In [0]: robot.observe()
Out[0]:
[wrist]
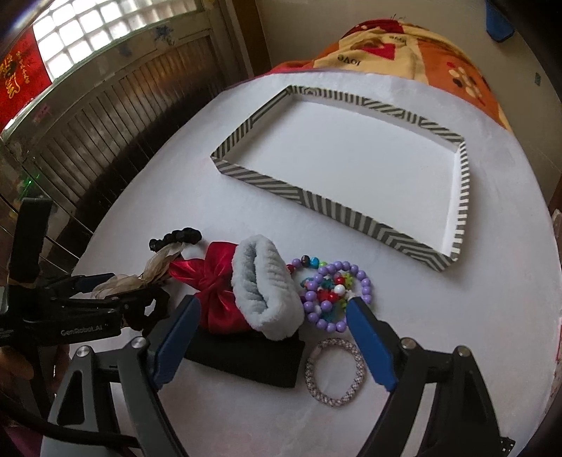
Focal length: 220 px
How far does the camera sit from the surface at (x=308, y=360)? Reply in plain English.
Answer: The distance from the camera to the surface at (x=308, y=360) is 6.4 inches.
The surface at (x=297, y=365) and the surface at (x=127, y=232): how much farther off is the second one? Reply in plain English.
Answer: The surface at (x=127, y=232) is more remote from the camera than the surface at (x=297, y=365) by 5.3 inches.
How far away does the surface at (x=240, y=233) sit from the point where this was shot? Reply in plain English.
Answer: The distance from the camera to the surface at (x=240, y=233) is 9.7 inches.
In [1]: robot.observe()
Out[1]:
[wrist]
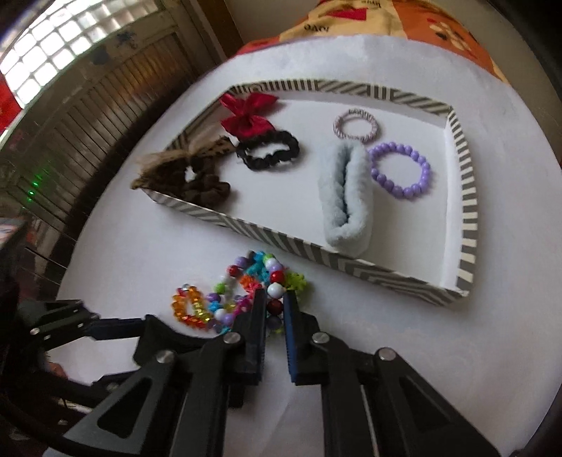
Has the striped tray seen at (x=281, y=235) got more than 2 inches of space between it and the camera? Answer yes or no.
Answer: yes
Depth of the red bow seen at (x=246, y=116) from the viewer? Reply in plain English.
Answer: From where the picture was taken, the red bow seen at (x=246, y=116) is about 9.5 inches away.
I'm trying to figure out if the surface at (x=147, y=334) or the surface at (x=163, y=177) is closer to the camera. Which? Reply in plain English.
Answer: When the surface at (x=147, y=334) and the surface at (x=163, y=177) are compared by distance to the camera, the closer is the surface at (x=147, y=334).
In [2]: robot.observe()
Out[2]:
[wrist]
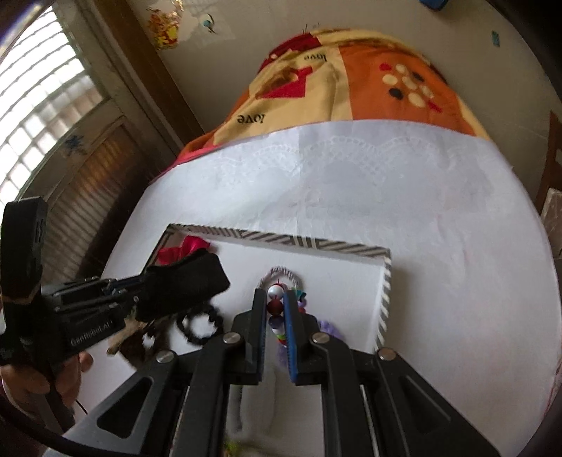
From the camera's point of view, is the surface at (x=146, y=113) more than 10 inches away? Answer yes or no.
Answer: yes
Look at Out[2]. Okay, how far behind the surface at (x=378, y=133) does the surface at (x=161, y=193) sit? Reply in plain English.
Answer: Subtracting the depth of the surface at (x=378, y=133) from that of the surface at (x=161, y=193) gives 6.8 inches.
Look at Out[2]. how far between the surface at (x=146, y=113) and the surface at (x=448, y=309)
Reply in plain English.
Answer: Going straight from the surface at (x=146, y=113) to the surface at (x=448, y=309) covers 33.7 inches.
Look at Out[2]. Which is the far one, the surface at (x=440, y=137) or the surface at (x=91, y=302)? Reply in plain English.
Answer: Between the surface at (x=440, y=137) and the surface at (x=91, y=302), the object deeper in the scene is the surface at (x=440, y=137).
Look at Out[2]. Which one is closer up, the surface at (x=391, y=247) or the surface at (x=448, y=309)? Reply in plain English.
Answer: In the comparison between the surface at (x=391, y=247) and the surface at (x=448, y=309), the closer to the camera is the surface at (x=448, y=309).
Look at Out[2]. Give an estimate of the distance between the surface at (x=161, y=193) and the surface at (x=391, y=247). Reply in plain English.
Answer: A string stretched from the surface at (x=161, y=193) to the surface at (x=391, y=247) would measure 17.5 inches.
